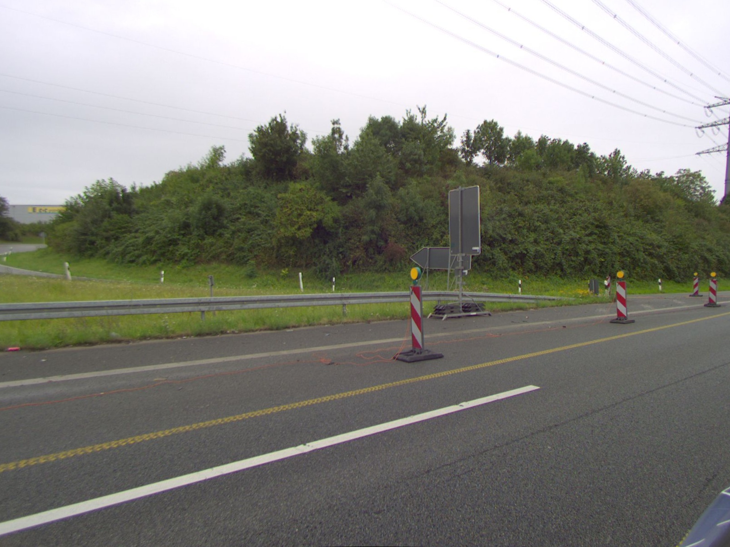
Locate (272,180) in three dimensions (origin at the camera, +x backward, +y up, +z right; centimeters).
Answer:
(-4567, 899, -933)

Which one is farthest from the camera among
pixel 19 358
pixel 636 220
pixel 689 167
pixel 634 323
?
pixel 689 167

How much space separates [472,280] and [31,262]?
4150 cm

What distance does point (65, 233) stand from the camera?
4772 cm

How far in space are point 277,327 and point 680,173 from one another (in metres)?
80.7

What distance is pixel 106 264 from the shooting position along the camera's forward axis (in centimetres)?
3838

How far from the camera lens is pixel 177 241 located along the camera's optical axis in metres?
36.5

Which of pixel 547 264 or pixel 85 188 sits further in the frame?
pixel 85 188

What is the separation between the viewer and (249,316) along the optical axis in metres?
11.4

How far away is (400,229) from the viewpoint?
1336 inches

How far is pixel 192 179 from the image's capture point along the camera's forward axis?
156 feet

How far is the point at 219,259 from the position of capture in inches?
1382

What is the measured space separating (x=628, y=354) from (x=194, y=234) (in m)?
34.7

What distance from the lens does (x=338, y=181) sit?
41.2 m

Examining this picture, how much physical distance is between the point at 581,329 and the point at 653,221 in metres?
48.3

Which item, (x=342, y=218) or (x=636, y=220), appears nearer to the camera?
(x=342, y=218)

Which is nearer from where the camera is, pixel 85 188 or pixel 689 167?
pixel 85 188

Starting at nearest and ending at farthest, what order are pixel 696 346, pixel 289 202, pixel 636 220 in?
pixel 696 346
pixel 289 202
pixel 636 220

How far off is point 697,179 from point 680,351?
250 feet

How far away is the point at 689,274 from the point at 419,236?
28663mm

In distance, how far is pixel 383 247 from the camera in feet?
109

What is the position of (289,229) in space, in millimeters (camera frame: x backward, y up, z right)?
(-32724, 3030, -5425)

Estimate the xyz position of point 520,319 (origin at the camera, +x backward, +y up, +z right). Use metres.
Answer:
(-13.10, -1.29, 4.52)
